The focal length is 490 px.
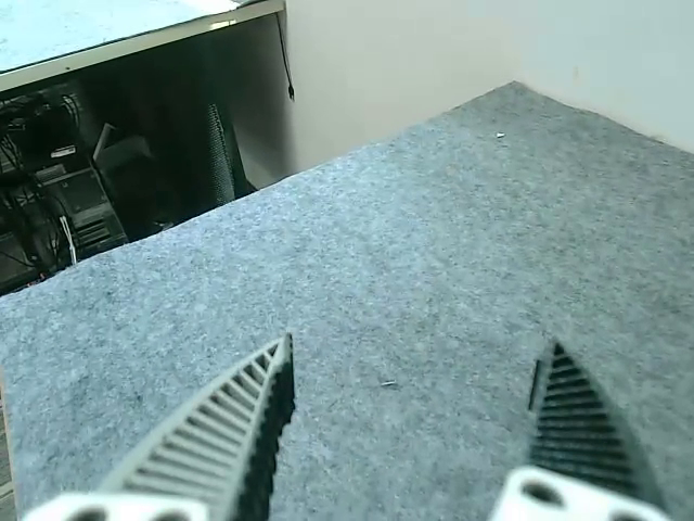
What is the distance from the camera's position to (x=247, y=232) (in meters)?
0.440

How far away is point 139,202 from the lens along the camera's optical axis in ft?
5.067

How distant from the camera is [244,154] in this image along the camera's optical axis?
1731mm

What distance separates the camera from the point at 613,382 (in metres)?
0.294

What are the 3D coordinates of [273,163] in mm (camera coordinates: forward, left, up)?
(1517, 222, 303)

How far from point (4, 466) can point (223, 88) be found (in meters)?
0.975

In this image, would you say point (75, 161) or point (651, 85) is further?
point (75, 161)

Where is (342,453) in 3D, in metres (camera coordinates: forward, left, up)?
(0.280, 0.002, -0.109)

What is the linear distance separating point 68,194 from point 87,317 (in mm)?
1234

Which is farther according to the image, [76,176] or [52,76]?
[76,176]

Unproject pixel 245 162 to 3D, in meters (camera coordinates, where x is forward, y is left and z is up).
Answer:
(1.751, 0.357, 0.354)

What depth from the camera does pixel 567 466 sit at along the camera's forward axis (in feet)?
0.291

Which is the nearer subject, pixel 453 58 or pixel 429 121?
pixel 429 121

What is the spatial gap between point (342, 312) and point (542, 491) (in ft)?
0.927

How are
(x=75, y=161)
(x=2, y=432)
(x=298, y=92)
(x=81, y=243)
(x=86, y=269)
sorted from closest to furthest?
(x=2, y=432) < (x=86, y=269) < (x=298, y=92) < (x=75, y=161) < (x=81, y=243)

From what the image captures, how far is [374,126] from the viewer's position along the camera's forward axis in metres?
0.933

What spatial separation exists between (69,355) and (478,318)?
11.46 inches

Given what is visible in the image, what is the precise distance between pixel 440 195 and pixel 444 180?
2.6cm

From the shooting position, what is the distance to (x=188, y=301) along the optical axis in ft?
1.252

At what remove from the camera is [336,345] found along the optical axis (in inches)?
13.22

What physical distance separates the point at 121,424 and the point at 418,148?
37.2 cm

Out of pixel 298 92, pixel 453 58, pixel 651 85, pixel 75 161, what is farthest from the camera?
pixel 75 161

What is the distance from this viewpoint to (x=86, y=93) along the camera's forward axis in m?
1.398
